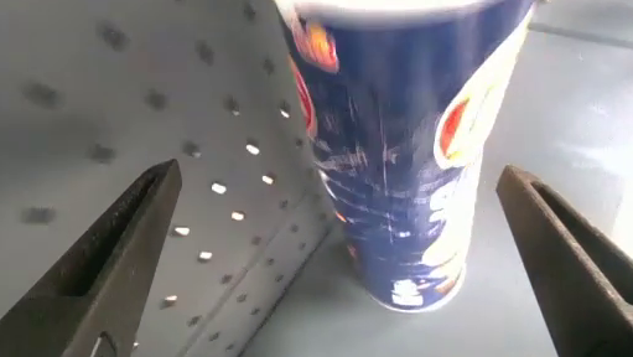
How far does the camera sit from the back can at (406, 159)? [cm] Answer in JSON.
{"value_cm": 12.2}
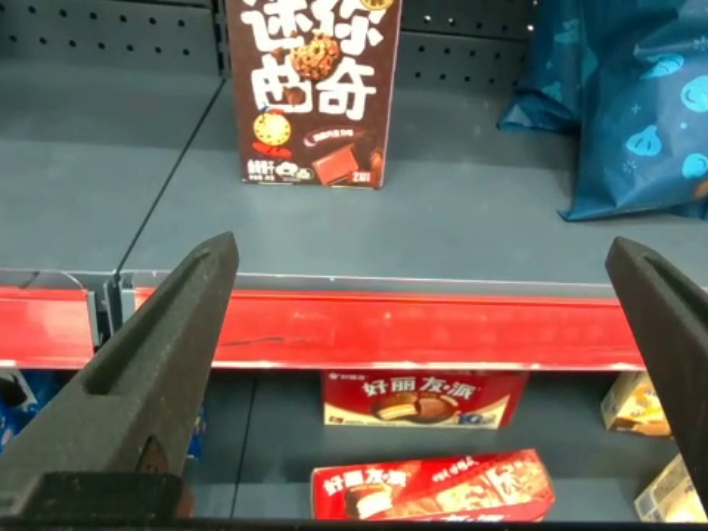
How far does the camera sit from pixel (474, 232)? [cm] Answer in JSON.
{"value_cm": 29.2}
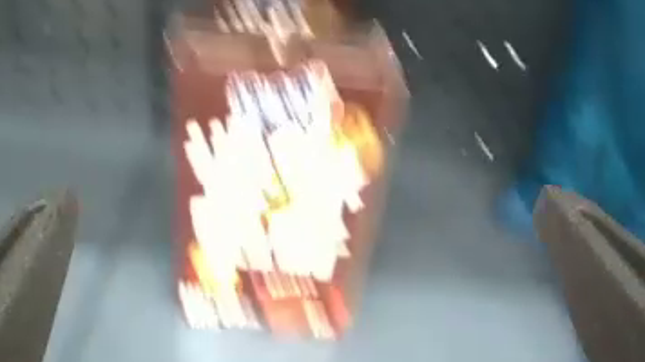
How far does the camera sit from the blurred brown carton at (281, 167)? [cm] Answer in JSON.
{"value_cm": 26.0}
